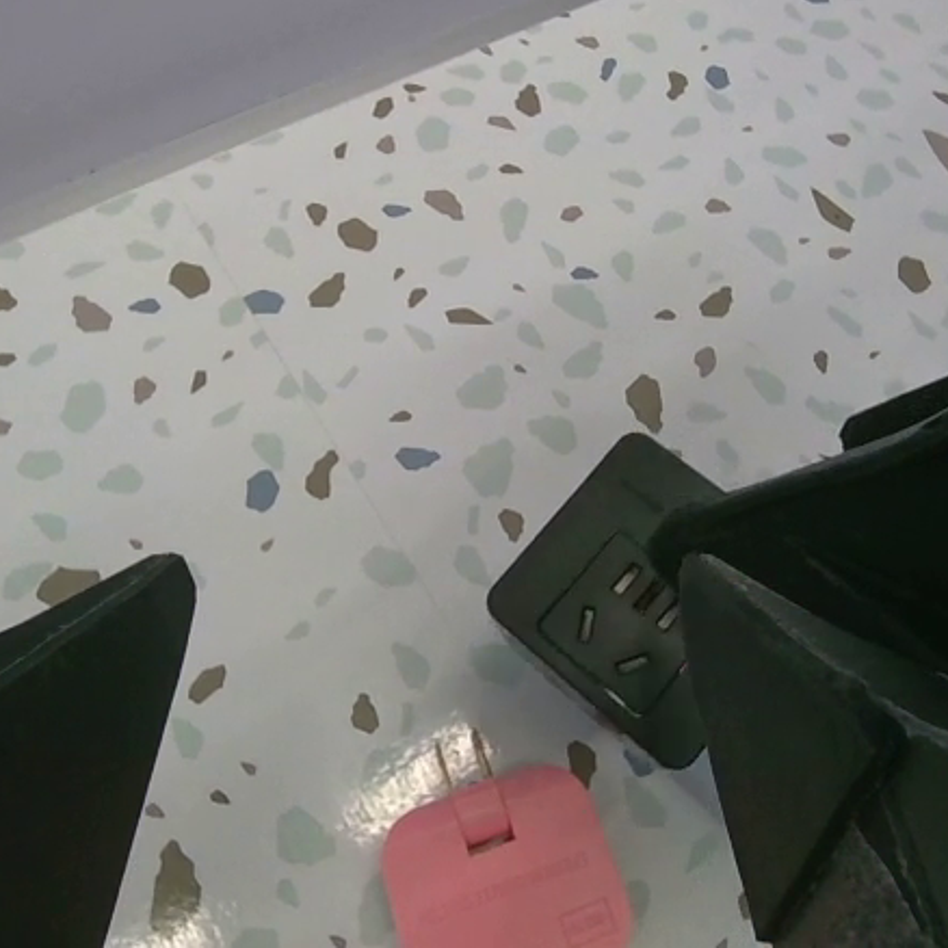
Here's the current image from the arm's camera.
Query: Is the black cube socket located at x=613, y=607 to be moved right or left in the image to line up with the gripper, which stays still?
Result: Left.
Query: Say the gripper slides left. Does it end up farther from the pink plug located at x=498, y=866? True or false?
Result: True.
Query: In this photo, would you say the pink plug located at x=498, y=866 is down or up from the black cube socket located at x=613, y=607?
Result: Down.
